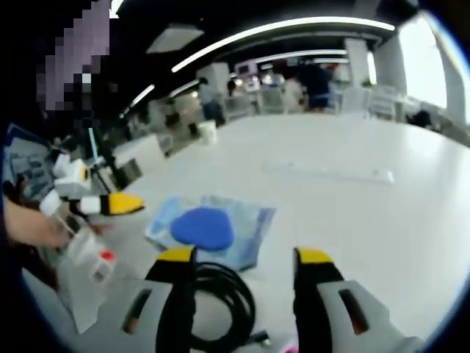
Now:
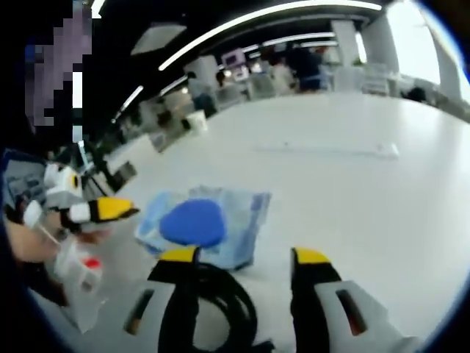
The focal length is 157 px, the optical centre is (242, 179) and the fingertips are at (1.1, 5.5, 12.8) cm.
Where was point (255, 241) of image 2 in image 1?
[259, 248]
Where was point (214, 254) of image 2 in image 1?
[221, 256]
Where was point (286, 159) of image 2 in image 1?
[290, 178]
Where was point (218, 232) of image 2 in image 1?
[226, 239]
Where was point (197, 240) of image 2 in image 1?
[205, 244]
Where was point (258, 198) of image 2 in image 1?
[264, 211]
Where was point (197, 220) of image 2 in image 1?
[207, 226]
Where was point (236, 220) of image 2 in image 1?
[242, 228]
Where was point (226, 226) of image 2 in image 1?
[233, 233]
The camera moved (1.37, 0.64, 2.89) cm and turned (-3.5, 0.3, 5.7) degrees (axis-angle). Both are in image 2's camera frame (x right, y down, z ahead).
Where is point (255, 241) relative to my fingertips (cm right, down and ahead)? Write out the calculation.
Same point in image 1: (259, 248)
Lens distortion: too large to triangulate
Depth ≈ 13.3 cm
Right of the camera ≈ 1.2 cm
Down from the camera ≈ 5.7 cm
From the fingertips = (right, down, depth) − fingertips = (1.2, 5.7, 13.3) − (1.1, 5.5, 12.8) = (0.1, 0.2, 0.5) cm
Between the fingers? maybe
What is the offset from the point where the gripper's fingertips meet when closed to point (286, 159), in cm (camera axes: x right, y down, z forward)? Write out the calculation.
Same point in image 1: (290, 178)
Lens distortion: small
Without the rotation = (290, 178) rotated by (3.5, -0.3, -5.7) degrees = (288, 164)
Parallax in y = 164 − 159 = 5 px, too small to triangulate
Depth ≈ 27.0 cm
Right of the camera ≈ 7.8 cm
Down from the camera ≈ -3.4 cm
From the fingertips = (right, down, depth) − fingertips = (7.8, -3.4, 27.0) − (1.1, 5.5, 12.8) = (6.7, -8.9, 14.2) cm
Between the fingers? no
